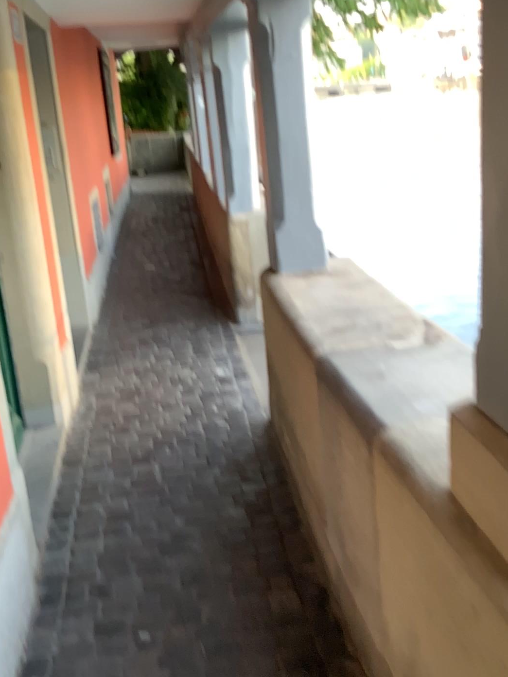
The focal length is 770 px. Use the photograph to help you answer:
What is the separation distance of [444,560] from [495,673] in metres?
0.20

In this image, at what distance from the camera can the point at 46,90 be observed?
3.92m

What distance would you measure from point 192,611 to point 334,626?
421 mm

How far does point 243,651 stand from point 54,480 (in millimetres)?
1367

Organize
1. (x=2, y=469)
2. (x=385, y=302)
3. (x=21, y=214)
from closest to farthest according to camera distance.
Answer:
(x=2, y=469) < (x=385, y=302) < (x=21, y=214)

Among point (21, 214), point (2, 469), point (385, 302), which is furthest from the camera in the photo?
point (21, 214)

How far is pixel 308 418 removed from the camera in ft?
7.97

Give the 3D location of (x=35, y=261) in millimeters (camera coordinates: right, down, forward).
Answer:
(-1012, -356, 3549)

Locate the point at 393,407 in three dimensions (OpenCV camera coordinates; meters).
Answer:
(0.33, 0.16, 1.83)

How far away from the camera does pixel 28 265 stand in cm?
352

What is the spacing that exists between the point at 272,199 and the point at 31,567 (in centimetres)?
168

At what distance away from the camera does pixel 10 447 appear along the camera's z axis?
2430 mm

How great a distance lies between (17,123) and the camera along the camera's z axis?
349 cm

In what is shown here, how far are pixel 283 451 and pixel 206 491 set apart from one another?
0.34m

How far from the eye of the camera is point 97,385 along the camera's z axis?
428cm

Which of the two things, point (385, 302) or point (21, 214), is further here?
point (21, 214)

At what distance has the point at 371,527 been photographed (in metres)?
1.83

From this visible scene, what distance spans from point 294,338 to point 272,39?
4.10 feet

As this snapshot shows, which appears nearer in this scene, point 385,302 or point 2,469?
point 2,469

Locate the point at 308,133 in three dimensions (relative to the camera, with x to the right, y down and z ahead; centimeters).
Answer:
(26, -96, 360)

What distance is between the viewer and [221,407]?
386 cm

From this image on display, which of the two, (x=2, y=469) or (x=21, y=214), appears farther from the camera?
(x=21, y=214)

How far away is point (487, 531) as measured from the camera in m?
1.26
